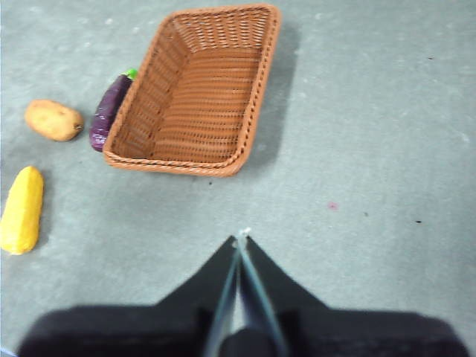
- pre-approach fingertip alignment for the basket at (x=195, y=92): Left 2.9 inches, up 0.3 inches
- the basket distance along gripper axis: 16.3 inches
